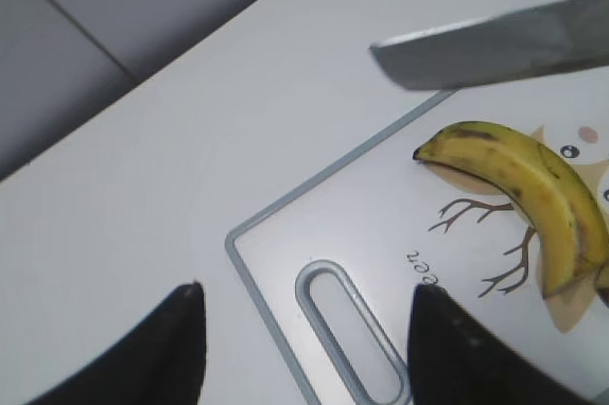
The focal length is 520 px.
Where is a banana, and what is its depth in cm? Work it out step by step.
Pixel: (491, 152)
Endpoints: (455, 123), (593, 270)
Apparent size = √((593 - 455)² + (270 - 123)²) = 202 px
True size ≈ 11.8 cm
Distance = focal length × true size / apparent size = 520 × 11.8 / 202 = 30.4 cm
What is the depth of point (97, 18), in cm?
40.8
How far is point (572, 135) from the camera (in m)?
0.348
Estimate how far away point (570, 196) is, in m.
0.306
